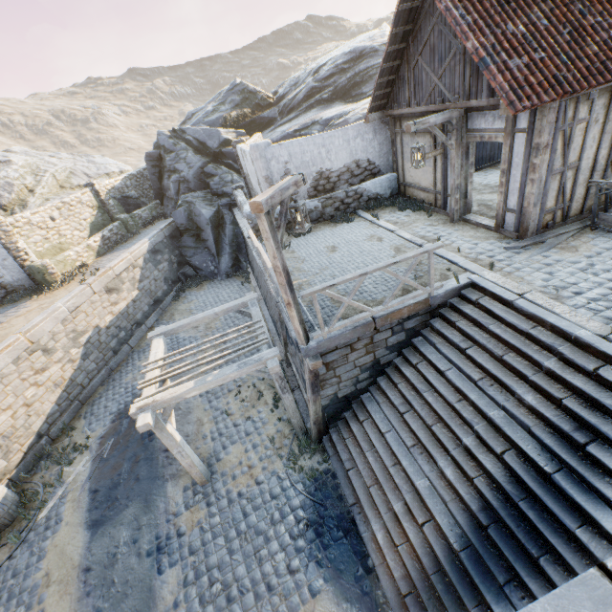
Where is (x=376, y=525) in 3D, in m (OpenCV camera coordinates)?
(1.36, 4.26, 5.94)

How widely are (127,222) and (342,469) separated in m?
18.1

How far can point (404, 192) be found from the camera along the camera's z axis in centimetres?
1157

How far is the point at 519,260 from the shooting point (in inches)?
271

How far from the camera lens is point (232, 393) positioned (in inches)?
404

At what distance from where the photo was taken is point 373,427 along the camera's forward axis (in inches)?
276

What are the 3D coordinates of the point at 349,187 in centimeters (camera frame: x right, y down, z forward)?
(169, -459, 1188)

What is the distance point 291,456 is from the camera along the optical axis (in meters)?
7.75

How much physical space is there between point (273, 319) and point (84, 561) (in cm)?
811

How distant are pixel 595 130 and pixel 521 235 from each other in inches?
95.1

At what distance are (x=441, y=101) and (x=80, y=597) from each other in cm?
1422

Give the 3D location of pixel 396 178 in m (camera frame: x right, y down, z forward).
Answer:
(3.44, -4.86, 11.66)

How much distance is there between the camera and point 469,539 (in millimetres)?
4766

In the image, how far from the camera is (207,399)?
10.3m

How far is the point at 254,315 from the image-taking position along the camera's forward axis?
26.9 feet

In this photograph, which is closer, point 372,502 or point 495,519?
point 495,519

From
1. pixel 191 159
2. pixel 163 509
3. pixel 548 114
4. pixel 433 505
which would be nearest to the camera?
pixel 433 505

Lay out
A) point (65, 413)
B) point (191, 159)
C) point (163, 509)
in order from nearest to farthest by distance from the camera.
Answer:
point (163, 509), point (65, 413), point (191, 159)

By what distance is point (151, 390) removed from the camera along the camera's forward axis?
6727mm

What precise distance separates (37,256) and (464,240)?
17.5 m

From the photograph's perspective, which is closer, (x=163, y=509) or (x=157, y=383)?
(x=157, y=383)

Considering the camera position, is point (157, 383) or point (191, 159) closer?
point (157, 383)

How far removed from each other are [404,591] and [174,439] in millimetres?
5216
